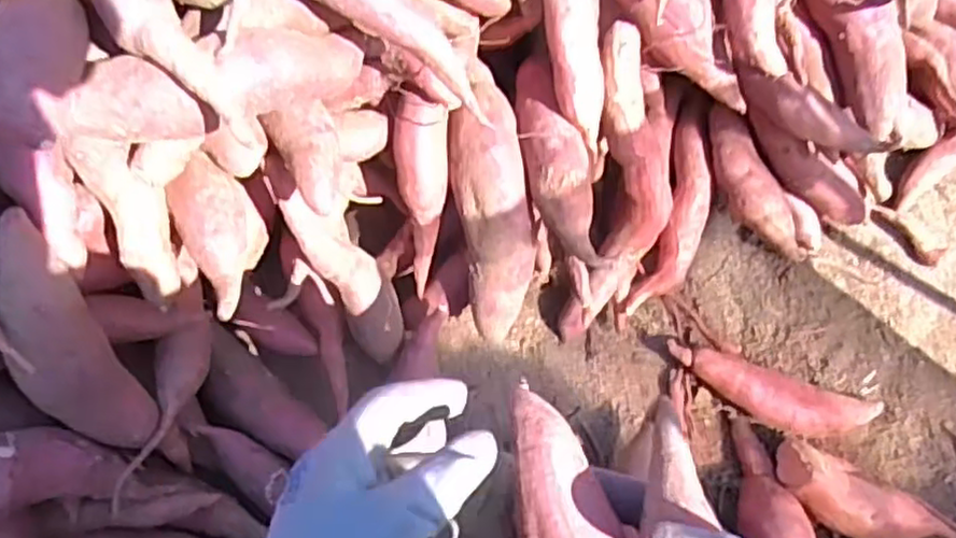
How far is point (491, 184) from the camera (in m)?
0.49
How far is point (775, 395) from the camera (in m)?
0.56
